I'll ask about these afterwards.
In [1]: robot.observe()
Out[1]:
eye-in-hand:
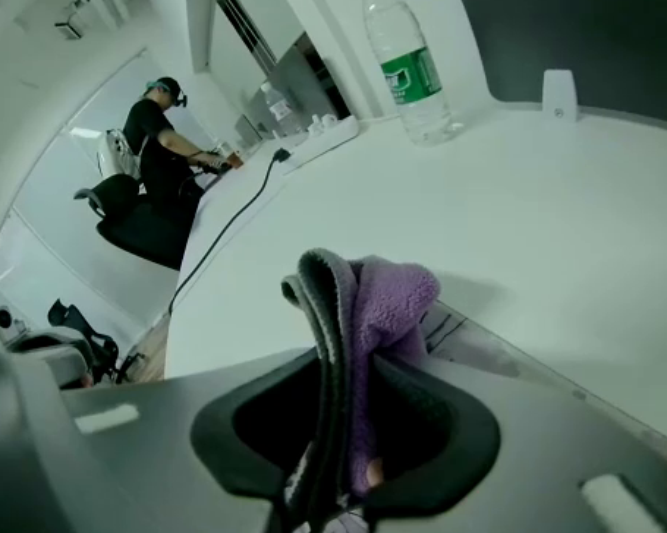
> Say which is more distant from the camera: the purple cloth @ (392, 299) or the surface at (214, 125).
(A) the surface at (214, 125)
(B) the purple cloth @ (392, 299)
A
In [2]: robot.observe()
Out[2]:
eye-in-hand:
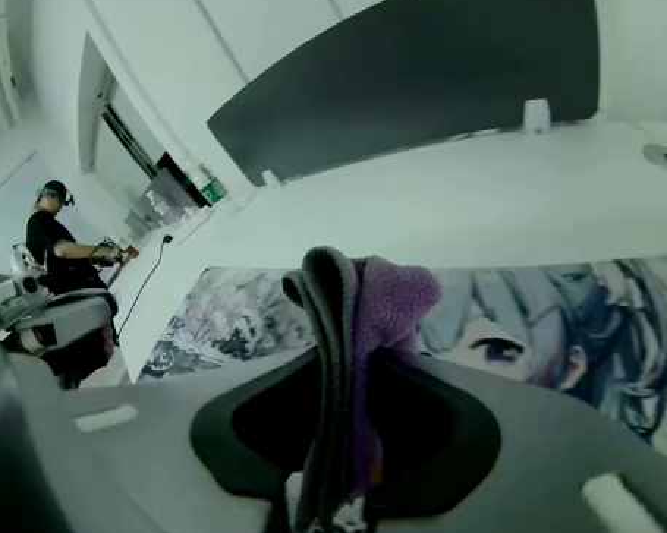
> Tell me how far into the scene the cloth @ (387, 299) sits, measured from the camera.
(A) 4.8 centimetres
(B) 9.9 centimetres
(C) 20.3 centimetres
B
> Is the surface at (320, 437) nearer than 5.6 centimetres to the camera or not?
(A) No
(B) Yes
A
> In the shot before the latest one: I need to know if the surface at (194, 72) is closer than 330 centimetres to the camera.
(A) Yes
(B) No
A
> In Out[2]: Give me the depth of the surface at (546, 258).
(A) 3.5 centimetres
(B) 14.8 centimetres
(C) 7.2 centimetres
B
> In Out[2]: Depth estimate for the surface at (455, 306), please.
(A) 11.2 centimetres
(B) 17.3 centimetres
B
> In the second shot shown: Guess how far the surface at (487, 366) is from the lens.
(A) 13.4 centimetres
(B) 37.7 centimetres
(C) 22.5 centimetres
A
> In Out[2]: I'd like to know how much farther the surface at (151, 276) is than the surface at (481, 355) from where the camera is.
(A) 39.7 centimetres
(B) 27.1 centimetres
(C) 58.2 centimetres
C
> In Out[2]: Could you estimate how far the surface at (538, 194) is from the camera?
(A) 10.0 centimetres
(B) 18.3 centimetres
B
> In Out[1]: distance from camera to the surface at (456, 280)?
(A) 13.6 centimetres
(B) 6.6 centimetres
A
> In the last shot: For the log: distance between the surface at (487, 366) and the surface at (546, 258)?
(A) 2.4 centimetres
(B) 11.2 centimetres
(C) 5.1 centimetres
B
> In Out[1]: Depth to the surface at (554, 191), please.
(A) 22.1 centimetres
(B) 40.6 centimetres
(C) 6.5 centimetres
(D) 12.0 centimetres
D
